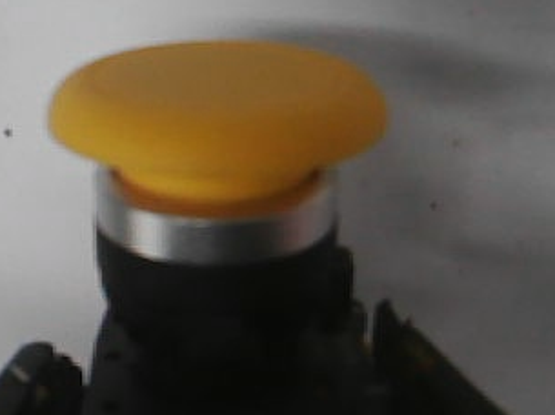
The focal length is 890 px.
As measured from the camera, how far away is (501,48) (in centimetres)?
14.4

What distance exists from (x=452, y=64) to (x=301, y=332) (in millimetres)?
61

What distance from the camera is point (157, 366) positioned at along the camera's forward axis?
0.332ft

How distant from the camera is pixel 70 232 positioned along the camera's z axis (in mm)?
163

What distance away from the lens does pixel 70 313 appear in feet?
0.55

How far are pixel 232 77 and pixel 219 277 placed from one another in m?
0.02

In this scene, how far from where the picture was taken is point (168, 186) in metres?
0.09

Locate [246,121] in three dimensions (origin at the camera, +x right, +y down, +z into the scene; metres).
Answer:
(-0.003, -0.009, 0.091)

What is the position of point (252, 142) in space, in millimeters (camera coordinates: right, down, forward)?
(-3, -6, 90)

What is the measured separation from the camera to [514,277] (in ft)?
0.51

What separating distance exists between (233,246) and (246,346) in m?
0.01

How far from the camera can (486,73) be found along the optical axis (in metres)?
0.15

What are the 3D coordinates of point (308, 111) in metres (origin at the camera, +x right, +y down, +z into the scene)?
(0.003, -0.010, 0.094)

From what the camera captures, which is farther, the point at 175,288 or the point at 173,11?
the point at 173,11

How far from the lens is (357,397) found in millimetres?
98

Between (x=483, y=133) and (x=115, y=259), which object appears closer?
(x=115, y=259)

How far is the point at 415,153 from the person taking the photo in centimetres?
15.1

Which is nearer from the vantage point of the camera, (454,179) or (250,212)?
(250,212)

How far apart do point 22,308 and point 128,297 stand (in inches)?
3.08

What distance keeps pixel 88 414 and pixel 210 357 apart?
0.01 meters
